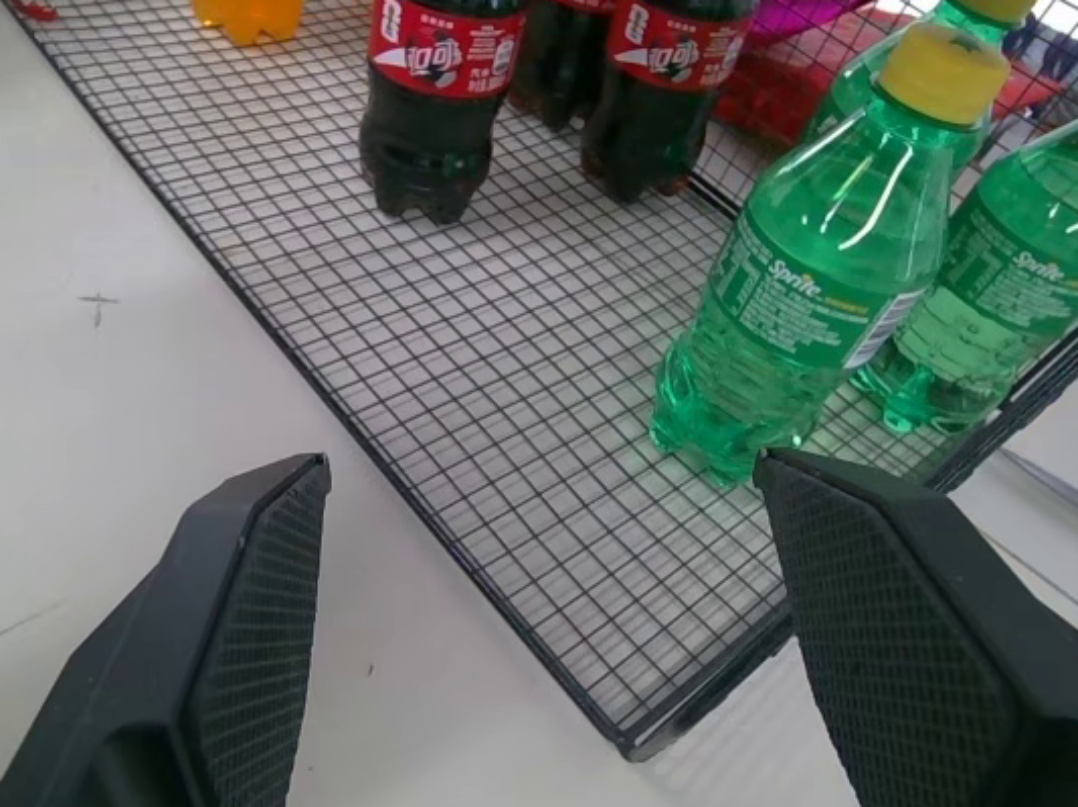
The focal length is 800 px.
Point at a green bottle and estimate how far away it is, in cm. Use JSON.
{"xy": [822, 294], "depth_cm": 24.1}
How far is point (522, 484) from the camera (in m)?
0.30
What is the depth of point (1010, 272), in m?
0.29
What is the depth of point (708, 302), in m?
0.27
